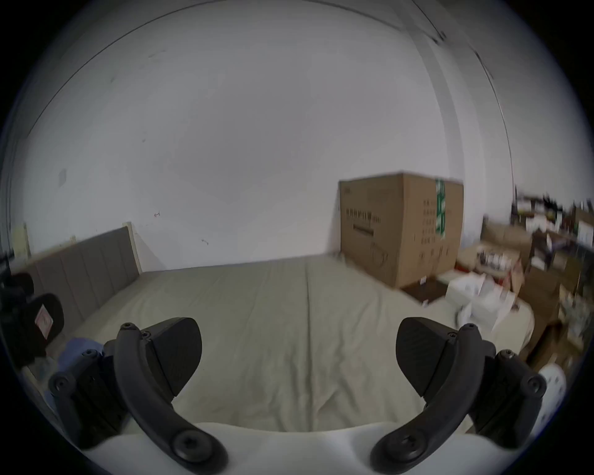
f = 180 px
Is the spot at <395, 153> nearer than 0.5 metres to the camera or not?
No.
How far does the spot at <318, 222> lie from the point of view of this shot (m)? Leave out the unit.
1.17
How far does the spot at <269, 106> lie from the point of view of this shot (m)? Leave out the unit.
0.93
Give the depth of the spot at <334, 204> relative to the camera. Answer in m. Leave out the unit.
1.17
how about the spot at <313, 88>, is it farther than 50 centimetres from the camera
Yes.
